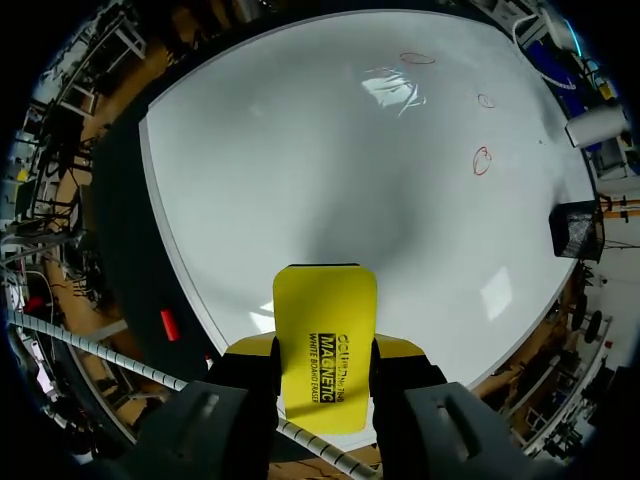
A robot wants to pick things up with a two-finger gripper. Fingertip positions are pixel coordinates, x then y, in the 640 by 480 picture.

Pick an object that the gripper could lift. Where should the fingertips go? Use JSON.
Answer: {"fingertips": [[164, 302], [179, 343]]}

